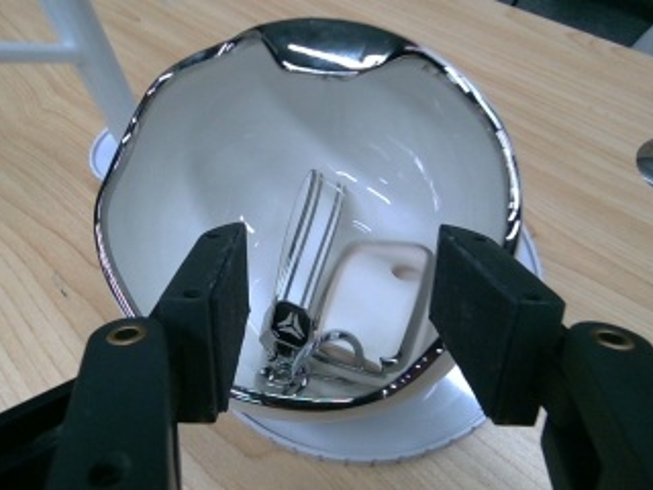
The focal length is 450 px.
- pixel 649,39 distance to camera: 47.7 in
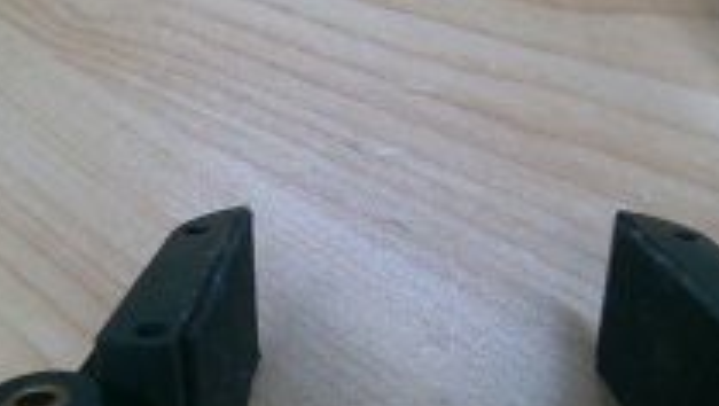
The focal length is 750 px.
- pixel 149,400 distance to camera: 2.6 in
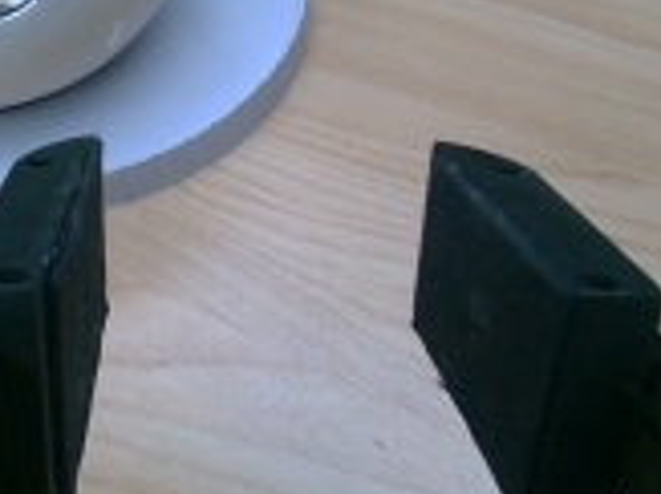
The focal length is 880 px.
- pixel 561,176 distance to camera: 10.4 in
